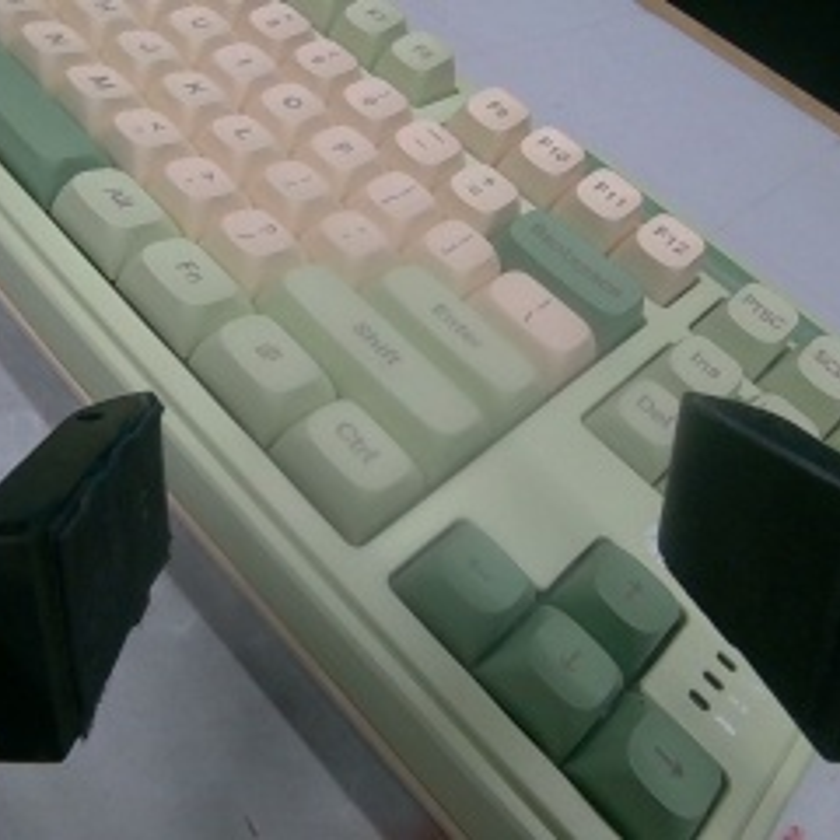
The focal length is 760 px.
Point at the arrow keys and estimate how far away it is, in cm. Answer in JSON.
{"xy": [568, 638], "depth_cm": 11.7}
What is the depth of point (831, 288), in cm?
27.1
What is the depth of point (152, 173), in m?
0.162
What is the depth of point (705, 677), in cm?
12.7
